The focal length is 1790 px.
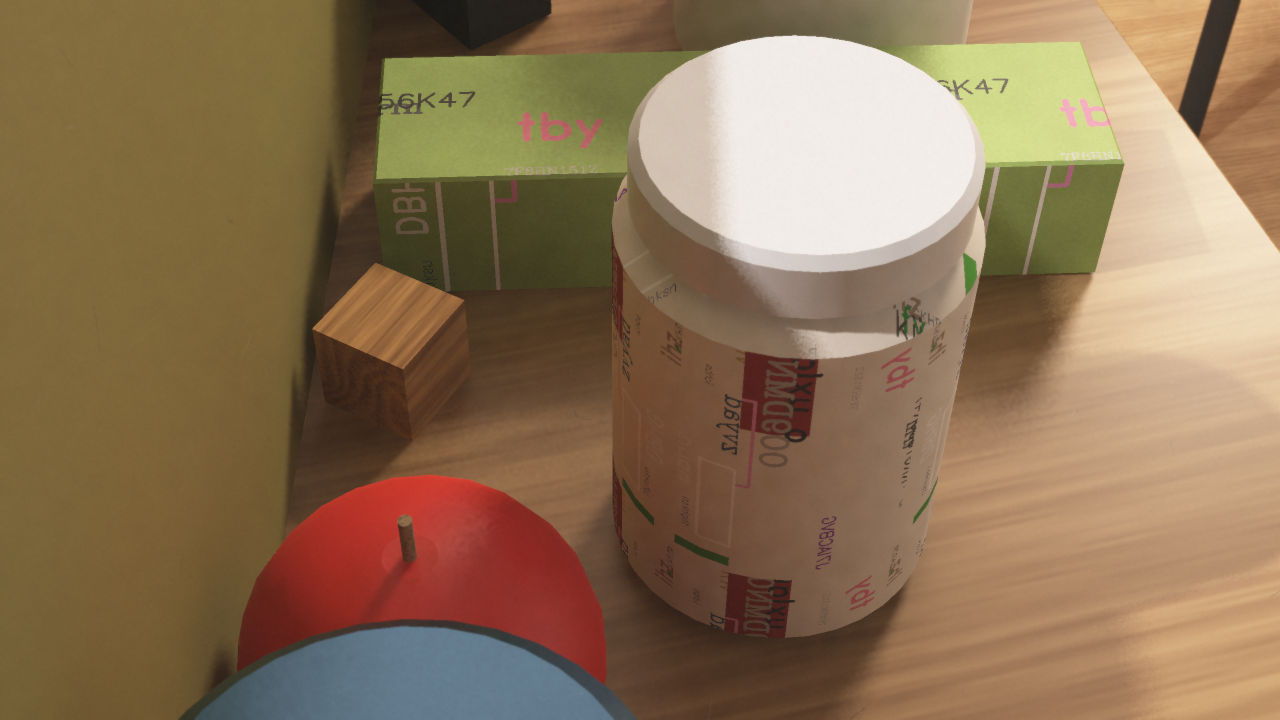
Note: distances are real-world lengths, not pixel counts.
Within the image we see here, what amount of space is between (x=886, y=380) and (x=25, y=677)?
0.154 metres

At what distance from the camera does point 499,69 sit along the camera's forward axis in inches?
17.38

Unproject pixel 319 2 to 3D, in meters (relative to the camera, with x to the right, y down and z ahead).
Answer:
(-0.076, -0.085, 0.428)

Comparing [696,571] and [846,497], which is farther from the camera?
[696,571]

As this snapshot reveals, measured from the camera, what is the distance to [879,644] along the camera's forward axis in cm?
37.2

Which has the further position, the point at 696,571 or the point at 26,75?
the point at 696,571

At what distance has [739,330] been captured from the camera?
306 millimetres

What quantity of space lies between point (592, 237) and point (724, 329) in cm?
12.8

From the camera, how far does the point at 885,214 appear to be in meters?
0.300

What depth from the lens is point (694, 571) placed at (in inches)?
14.07

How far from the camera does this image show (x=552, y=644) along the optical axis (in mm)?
311

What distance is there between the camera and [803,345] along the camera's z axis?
0.305 m

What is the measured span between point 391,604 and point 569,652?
3.3 cm

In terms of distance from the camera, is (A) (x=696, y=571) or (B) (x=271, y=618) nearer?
(B) (x=271, y=618)

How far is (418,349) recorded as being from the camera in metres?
0.395

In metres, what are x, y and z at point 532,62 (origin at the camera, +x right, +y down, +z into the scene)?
(-0.027, -0.073, 0.443)

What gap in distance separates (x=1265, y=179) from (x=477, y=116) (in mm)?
1596
